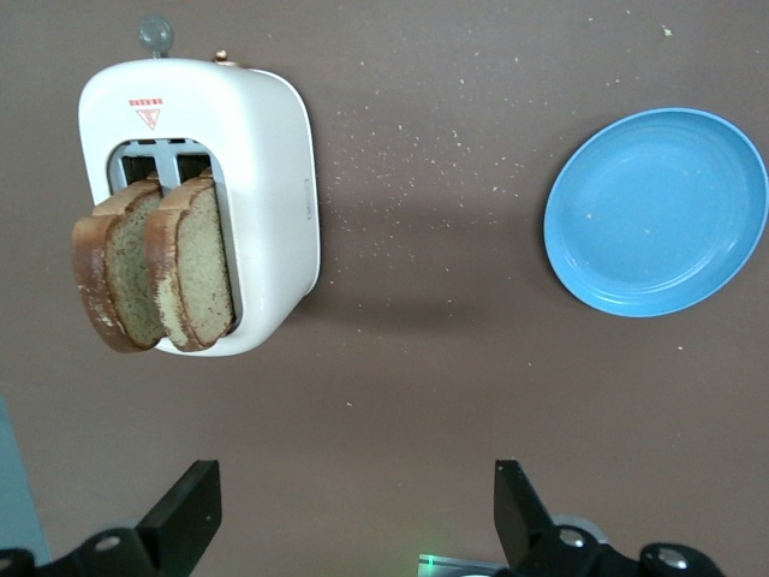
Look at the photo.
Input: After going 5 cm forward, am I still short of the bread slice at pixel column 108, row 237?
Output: Yes.
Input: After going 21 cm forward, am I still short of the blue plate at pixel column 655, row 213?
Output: Yes.
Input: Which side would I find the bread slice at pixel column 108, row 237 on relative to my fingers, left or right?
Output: Left.
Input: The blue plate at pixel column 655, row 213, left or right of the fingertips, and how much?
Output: Right by 269 mm.
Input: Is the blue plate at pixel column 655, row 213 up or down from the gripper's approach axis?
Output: Up.
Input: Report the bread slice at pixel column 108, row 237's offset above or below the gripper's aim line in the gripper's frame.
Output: Up by 86 mm.
